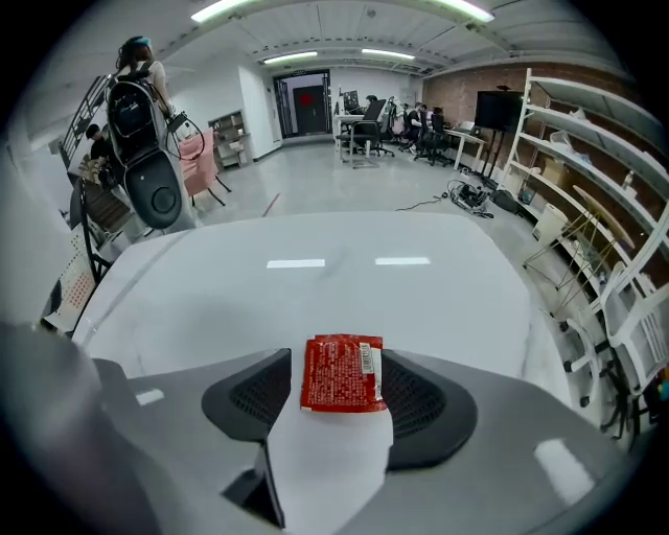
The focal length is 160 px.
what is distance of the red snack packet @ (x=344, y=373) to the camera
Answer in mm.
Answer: 105 millimetres.
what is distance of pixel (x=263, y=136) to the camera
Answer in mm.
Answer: 3162 millimetres.
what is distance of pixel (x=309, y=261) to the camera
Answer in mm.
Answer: 196 millimetres.
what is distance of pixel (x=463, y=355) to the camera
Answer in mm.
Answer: 112 millimetres.
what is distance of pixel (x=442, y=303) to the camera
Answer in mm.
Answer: 148 millimetres.
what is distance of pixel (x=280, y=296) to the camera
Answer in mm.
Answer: 165 millimetres.
